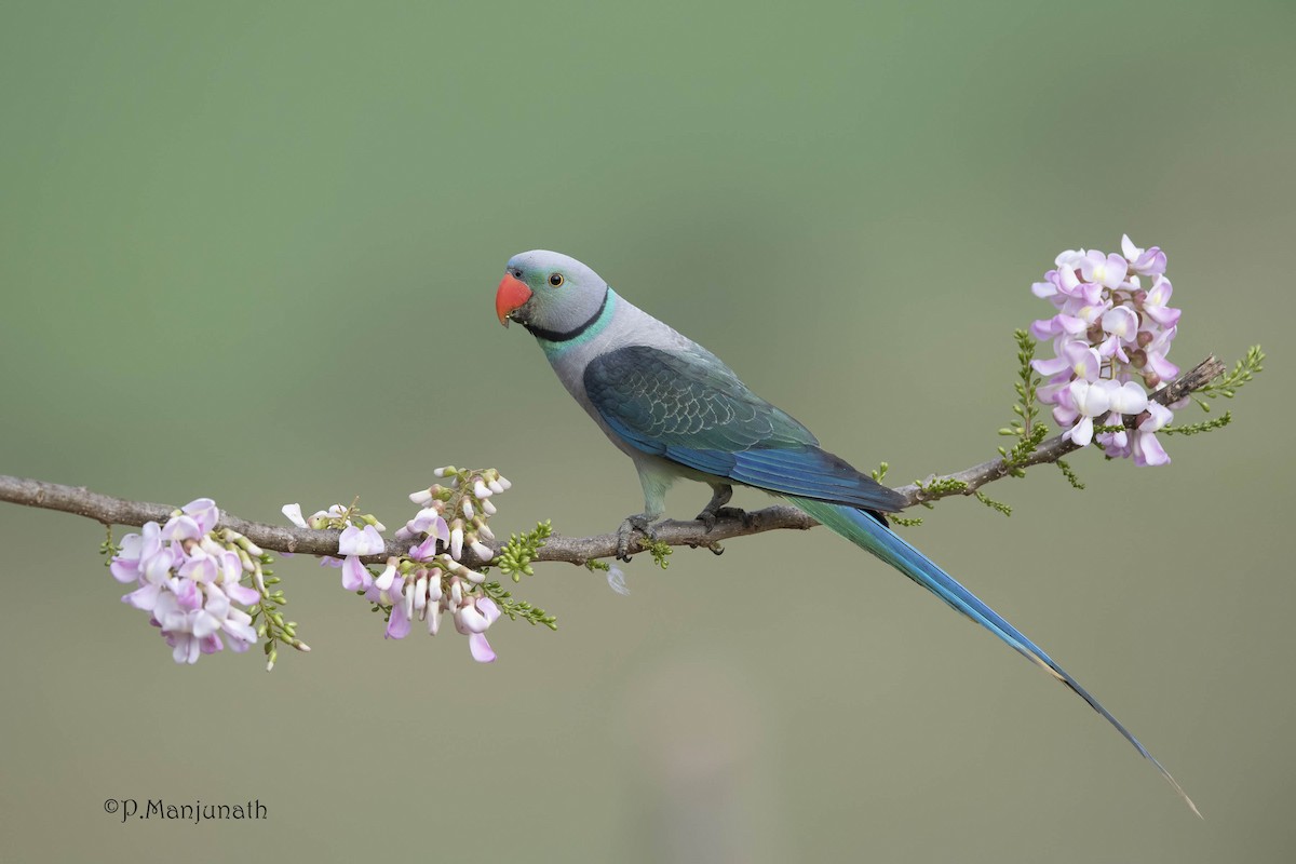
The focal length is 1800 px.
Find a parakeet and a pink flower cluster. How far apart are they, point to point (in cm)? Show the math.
Parakeet: pixel (718, 432), depth ≈ 73.9 cm
Pink flower cluster: pixel (1108, 348), depth ≈ 67.2 cm
Difference in the image plane ≈ 14.7 cm
Depth difference = 73.9 − 67.2 = 6.7 cm
Total distance = √(difference in the image plane² + depth difference²) = √(14.7² + 6.7²) = 16.2 cm
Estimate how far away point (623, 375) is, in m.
0.757
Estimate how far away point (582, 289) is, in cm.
75.3
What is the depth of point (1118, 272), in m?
0.673
